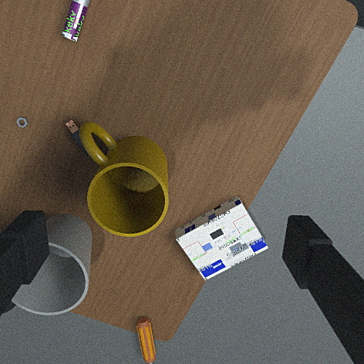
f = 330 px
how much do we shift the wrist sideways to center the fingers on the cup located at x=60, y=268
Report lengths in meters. Left by 0.125 m.
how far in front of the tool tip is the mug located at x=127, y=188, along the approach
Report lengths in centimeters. 23.0 cm.
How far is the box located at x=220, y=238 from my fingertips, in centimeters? 25.2 cm.
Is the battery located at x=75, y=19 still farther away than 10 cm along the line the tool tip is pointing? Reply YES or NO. YES.
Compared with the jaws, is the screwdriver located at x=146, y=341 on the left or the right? Left.
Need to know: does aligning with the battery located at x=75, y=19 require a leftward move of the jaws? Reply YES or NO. YES.
